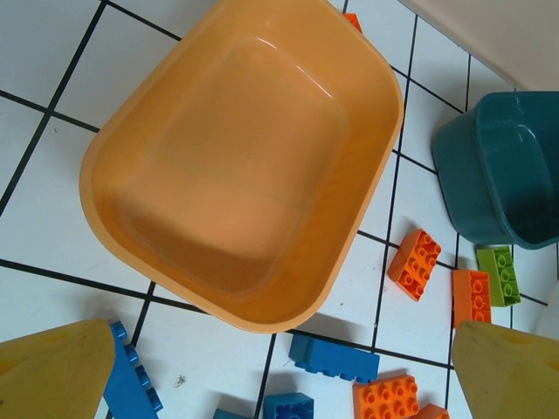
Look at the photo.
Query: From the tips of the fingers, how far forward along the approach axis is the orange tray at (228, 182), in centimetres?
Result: The orange tray at (228, 182): 18.6cm.
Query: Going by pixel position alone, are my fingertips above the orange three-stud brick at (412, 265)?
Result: No.
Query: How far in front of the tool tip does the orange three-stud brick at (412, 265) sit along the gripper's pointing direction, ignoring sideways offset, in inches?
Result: The orange three-stud brick at (412, 265) is 7.6in ahead.
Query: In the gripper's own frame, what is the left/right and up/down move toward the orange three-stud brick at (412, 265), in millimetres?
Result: The gripper should go 121mm right and 113mm down.
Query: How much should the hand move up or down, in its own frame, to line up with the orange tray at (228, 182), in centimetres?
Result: Move the gripper 2.9cm down.
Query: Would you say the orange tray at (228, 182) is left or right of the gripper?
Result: Going by the photo, left.
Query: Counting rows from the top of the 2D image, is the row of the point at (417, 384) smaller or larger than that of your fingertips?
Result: The row number is larger for the point at (417, 384).
